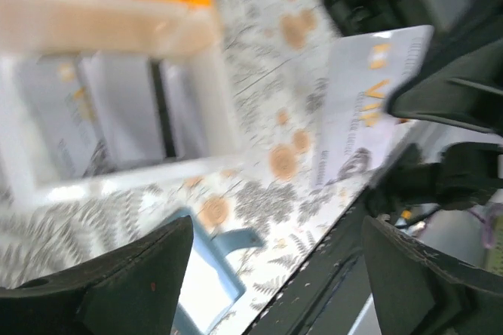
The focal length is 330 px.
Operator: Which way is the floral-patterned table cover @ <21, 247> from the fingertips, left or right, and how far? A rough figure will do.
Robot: It comes to 7in to the left.
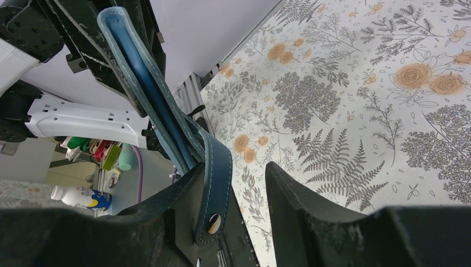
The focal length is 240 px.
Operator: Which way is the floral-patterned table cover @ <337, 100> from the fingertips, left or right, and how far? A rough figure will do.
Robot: It comes to 6in to the right.
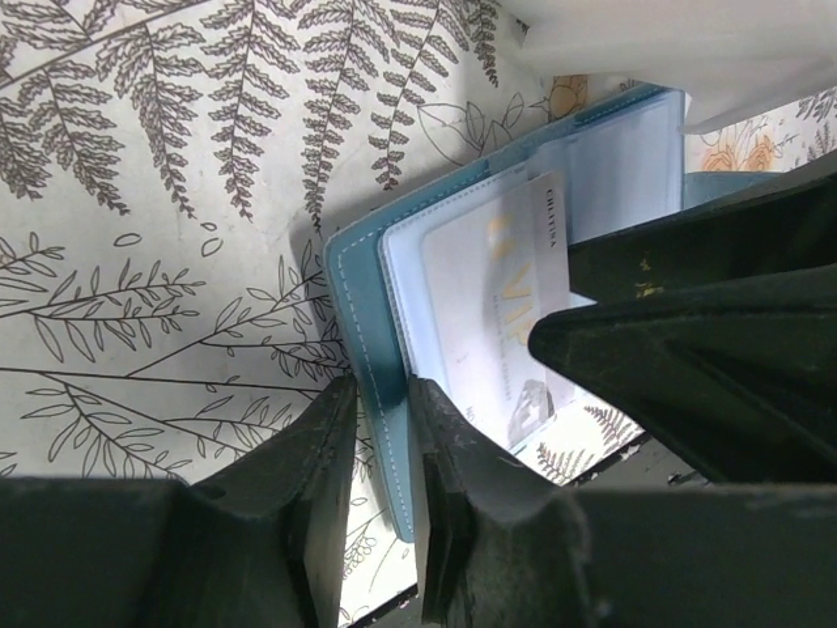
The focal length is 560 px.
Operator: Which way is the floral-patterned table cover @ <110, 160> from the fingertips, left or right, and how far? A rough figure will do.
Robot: It comes to 2in to the left.
